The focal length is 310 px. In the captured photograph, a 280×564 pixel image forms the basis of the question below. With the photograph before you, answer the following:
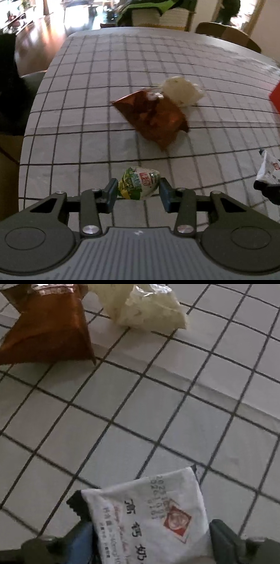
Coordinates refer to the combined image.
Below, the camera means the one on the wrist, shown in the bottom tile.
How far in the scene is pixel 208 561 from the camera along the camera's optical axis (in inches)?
4.69

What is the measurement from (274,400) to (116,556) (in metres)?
0.17

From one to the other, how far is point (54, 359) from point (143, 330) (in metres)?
0.08

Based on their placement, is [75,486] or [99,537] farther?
[75,486]

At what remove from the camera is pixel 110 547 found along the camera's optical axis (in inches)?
4.88

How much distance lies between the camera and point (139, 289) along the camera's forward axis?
0.760ft

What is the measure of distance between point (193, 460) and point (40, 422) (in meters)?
0.12

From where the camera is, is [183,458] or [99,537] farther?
[183,458]

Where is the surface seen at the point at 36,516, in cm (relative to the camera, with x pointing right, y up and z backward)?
(-7.2, -6.2, -19.7)

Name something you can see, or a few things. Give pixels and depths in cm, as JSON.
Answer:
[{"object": "white sachet", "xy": [150, 534], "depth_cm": 12.6}]

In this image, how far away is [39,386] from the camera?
24.9cm

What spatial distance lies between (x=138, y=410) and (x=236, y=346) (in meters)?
0.10

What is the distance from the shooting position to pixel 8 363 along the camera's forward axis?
23.1 cm

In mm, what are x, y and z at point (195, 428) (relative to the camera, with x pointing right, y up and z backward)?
(40, -3, -218)

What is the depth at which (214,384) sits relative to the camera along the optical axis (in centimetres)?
23.4

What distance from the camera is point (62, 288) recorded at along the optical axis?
9.16 inches

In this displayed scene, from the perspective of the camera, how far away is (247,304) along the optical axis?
27.6 centimetres

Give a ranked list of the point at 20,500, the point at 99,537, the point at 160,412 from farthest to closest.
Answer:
the point at 160,412 > the point at 20,500 > the point at 99,537
